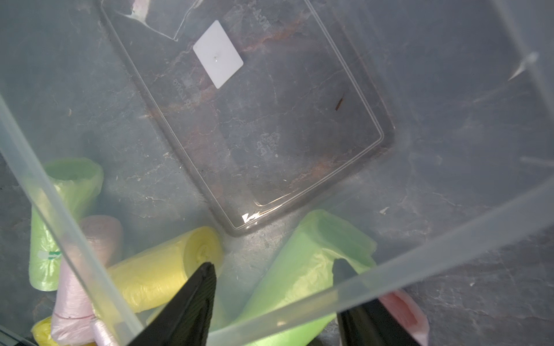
If the gripper moves 120 millimetres in the direction it points, is it still short of the pink roll at [70, 303], or not?
No.
How far is the pink roll at [70, 303] displaced vertically from the end effector's aim, in the end effector frame, in millimeters? A rough figure will do.
127 millimetres down.
By how much, and which way, is the bright green roll at [76, 176] off to the side of the gripper, in millimeters? A rough figure will do.
206 millimetres to the left.
If I wanted my jaws lined up with the pink roll at [70, 303], how far would I slide sideways, in millimeters? A rough figure will do.
219 millimetres to the left.
How far should the end effector advance along its axis to be level with the bright green roll at [76, 176], in millimeters? A rough figure will do.
Approximately 112 millimetres.
